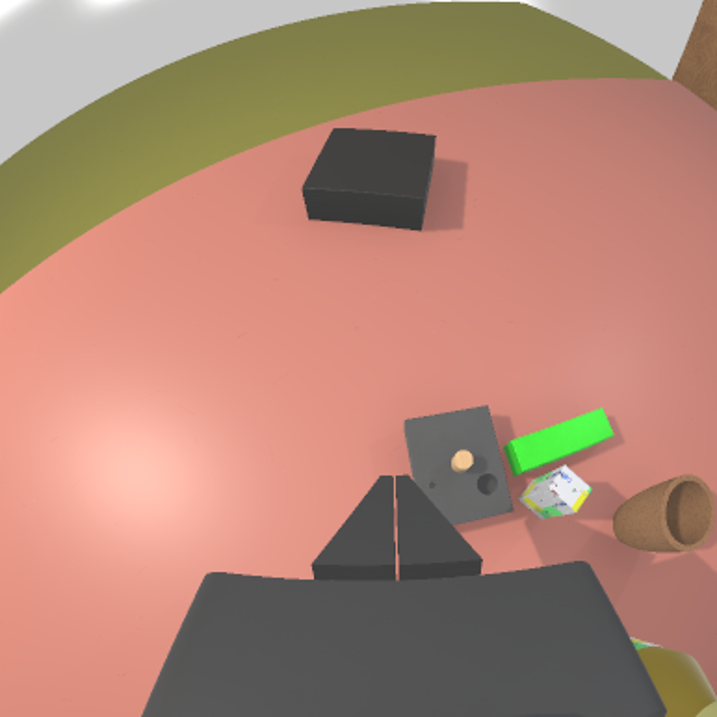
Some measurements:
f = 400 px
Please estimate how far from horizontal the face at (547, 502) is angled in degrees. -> 90 deg.
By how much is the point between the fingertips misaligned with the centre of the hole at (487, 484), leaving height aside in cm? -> 6 cm.
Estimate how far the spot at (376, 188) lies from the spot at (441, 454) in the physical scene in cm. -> 23 cm.
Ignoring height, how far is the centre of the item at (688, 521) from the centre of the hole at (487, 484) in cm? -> 12 cm.
